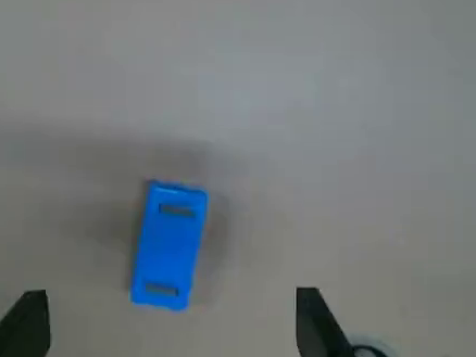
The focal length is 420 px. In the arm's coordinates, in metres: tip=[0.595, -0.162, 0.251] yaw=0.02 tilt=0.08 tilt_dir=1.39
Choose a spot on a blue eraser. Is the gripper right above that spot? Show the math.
Blue eraser: at (174, 207)
Spot straight below the gripper: (186, 196)
Error right in the image ≈ -0.011 m
Error up in the image ≈ -0.010 m
Image right, in the arm's axes = (cos(yaw), sin(yaw)) = (cos(0.02), sin(0.02)) = (1.000, 0.020)
Image up, in the arm's axes = (-sin(yaw), cos(yaw)) = (-0.020, 1.000)
Move = error right * image right + error up * image up = -0.011 * (1.000, 0.020) + (-0.010) * (-0.020, 1.000) = (-0.011, -0.010) m
Goal = tip + move = (0.595, -0.162) + (-0.011, -0.010) = (0.584, -0.172) m
Length of the move = sqrt((-0.011)^2 + (-0.010)^2) = 0.015 m
Lined up (within 0.02 m)? 0.015 < 0.02, so yes
